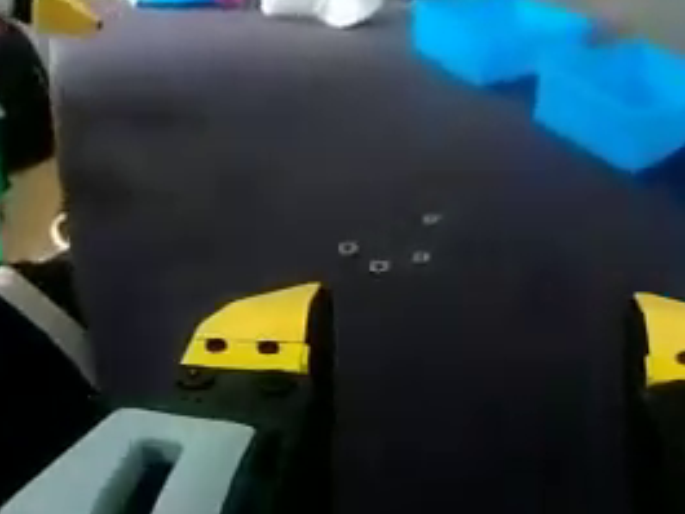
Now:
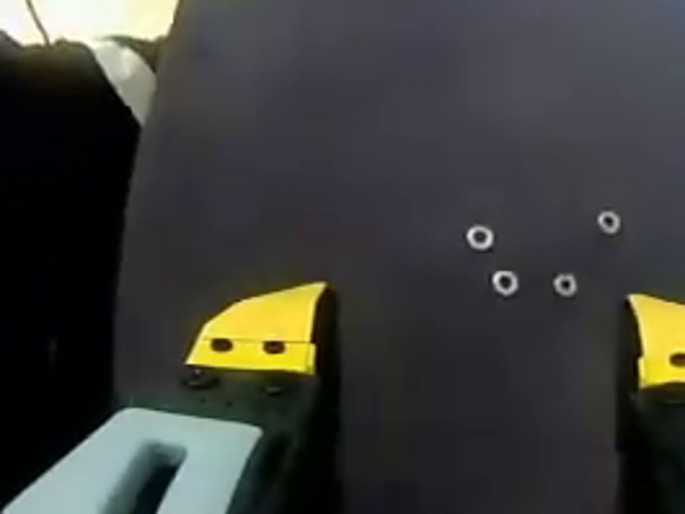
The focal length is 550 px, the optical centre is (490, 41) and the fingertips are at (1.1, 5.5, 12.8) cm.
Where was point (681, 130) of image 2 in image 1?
[454, 166]
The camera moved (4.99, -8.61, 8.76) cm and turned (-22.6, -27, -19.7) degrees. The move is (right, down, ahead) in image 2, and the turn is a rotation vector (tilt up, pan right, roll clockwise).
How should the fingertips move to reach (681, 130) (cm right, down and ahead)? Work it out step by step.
Match in image 1: (454, 166)
Lens distortion: small
Without the rotation = (454, 166) rotated by (22.6, 27, 19.7) degrees = (719, -26)
Disparity in y = -26 - 130 = -156 px
Pixels from centre = -26 - 41 = -67 px
Depth = (focal length × move down - pixels from centre × move ahead) / disparity = (550 × (-8.61) - (-67) × 8.76) / (-156) = (-4735.5 - (-586.92)) / (-156) = -4148.58 / (-156) = 26.6 cm
Right of the camera ≈ 9.7 cm
Down from the camera ≈ 4.5 cm
Offset = (right, down, depth) - fingertips = (9.7, 4.5, 26.6) - (1.1, 5.5, 12.8) = (8.6, -1.0, 13.8) cm
Between the fingers? no
